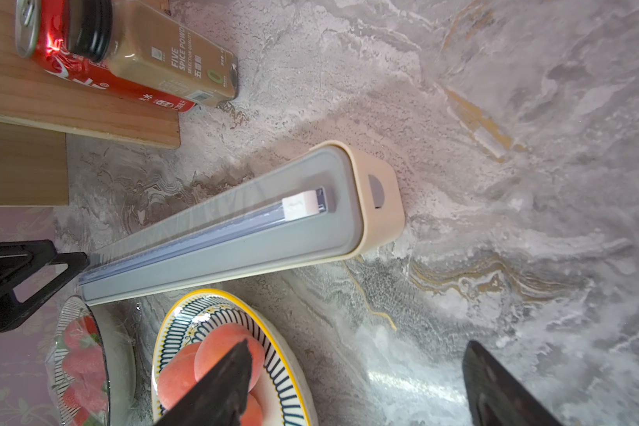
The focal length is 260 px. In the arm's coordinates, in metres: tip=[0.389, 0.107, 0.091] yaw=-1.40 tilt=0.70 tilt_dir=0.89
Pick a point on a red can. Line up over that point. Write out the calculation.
Red can: pixel (44, 51)
Where the gripper would land: (417, 299)
Offset right in the image ~ -0.229 m
Offset up in the image ~ 0.155 m
Image right, in the arm's axes = (cos(yaw), sin(yaw)) = (cos(-1.40), sin(-1.40)) = (0.170, -0.985)
Image up, in the arm's axes = (-sin(yaw), cos(yaw)) = (0.985, 0.170)
Move = offset right * image right + offset up * image up = -0.229 * (0.170, -0.985) + 0.155 * (0.985, 0.170) = (0.114, 0.252) m
New position = tip + move = (0.389, 0.107) + (0.114, 0.252) = (0.503, 0.359) m
Distance to move = sqrt(0.114**2 + 0.252**2) = 0.277 m
Lined up already (within 0.02 m)? 0.277 >= 0.02, so no
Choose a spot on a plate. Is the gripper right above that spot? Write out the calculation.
Plate: pixel (208, 308)
Where the gripper would land: (417, 299)
Offset right in the image ~ -0.188 m
Offset up in the image ~ -0.030 m
Image right, in the arm's axes = (cos(yaw), sin(yaw)) = (cos(-1.40), sin(-1.40)) = (0.170, -0.985)
Image up, in the arm's axes = (-sin(yaw), cos(yaw)) = (0.985, 0.170)
Move = offset right * image right + offset up * image up = -0.188 * (0.170, -0.985) + (-0.030) * (0.985, 0.170) = (-0.062, 0.180) m
New position = tip + move = (0.389, 0.107) + (-0.062, 0.180) = (0.327, 0.287) m
Distance to move = sqrt((-0.062)**2 + 0.180**2) = 0.190 m
Lined up (within 0.02 m)? 0.190 >= 0.02, so no
